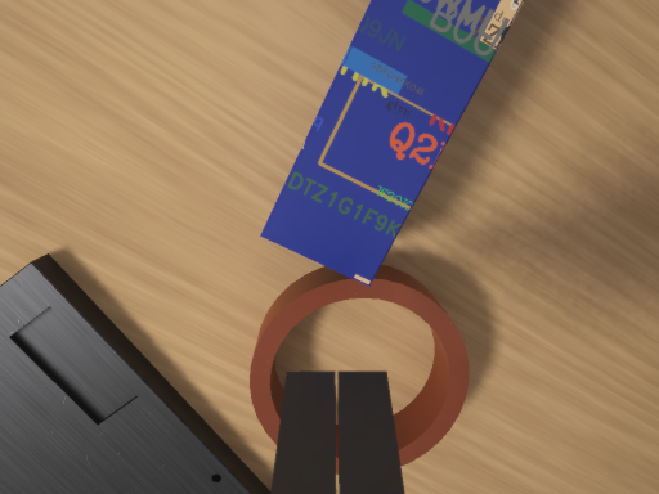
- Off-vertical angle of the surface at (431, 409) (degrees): 1
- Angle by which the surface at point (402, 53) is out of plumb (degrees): 90
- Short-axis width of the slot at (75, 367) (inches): 1
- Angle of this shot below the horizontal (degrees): 75
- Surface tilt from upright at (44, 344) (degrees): 90
